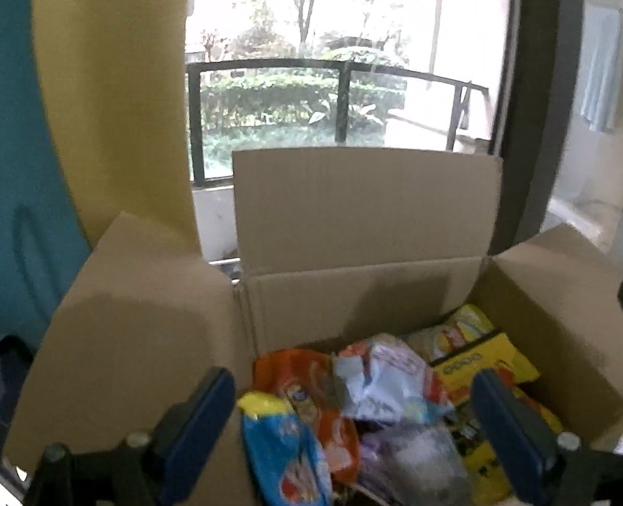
From this vantage point, how far off is the blue packet seen at (288, 475)?
=> About 141 mm from the camera.
I need the actual distance from the blue packet seen at (288, 475) to the open cardboard box seen at (363, 282), not the on-screen one.
=> Roughly 201 mm in a straight line.
Does the open cardboard box seen at (363, 282) lie farther from the camera than the balcony railing seen at (342, 103)?
=> no
Depth check: is pixel (514, 463) in front of pixel (67, 284) from the camera's point of view?
=> yes
